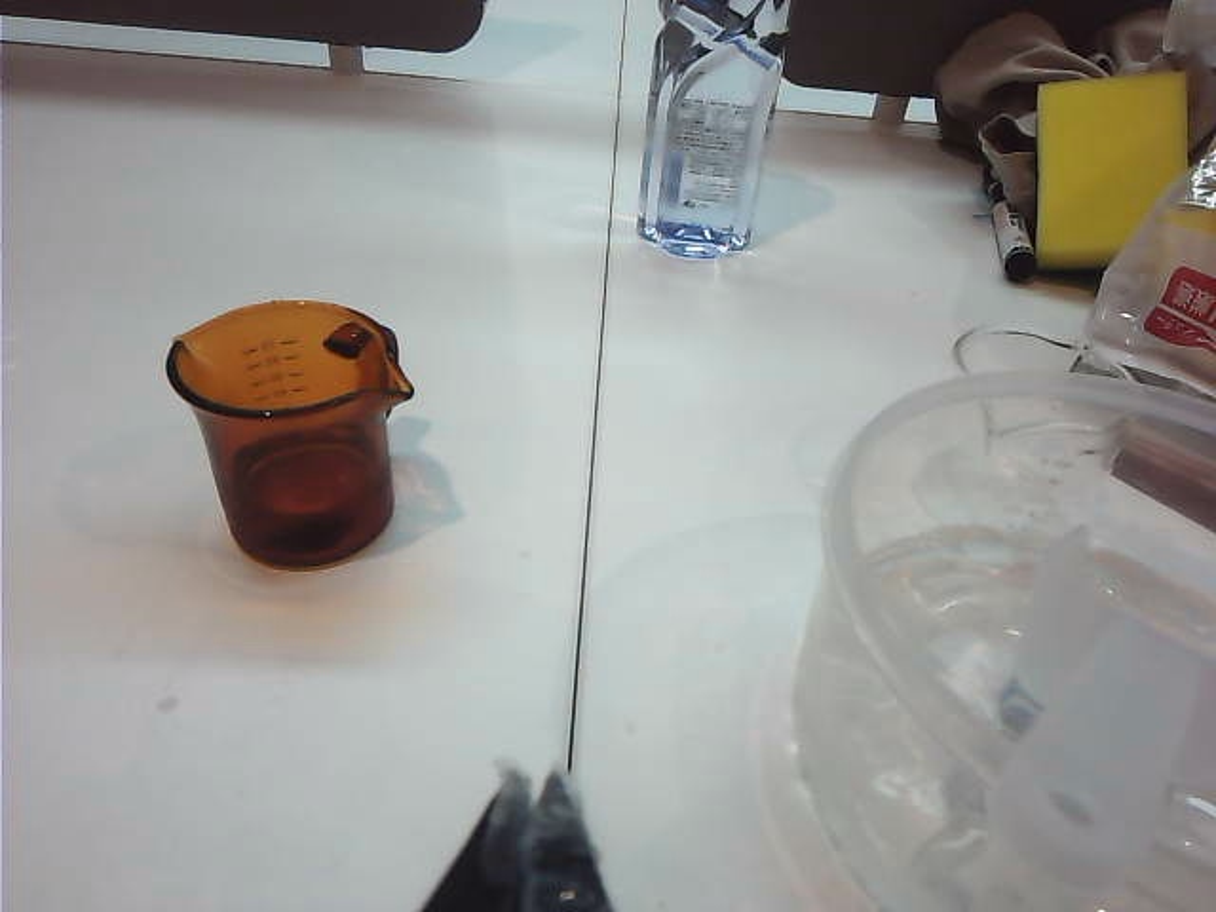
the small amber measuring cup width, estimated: 5.7 cm
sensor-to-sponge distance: 44.3 cm
